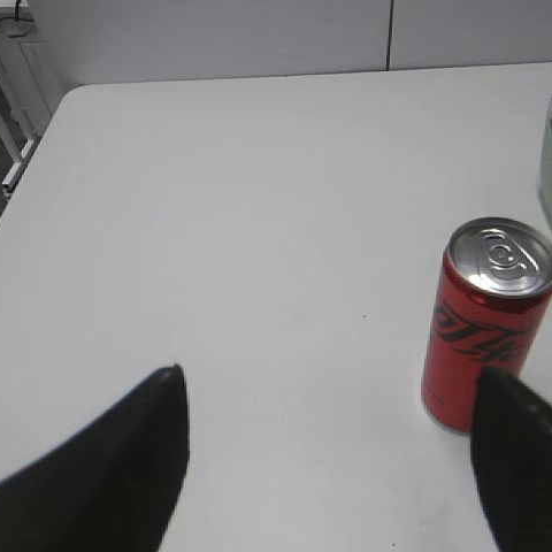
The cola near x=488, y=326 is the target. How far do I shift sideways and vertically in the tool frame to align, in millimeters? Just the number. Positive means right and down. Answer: [80, 55]
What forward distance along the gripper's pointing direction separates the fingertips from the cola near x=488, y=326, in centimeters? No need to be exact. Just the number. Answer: 15
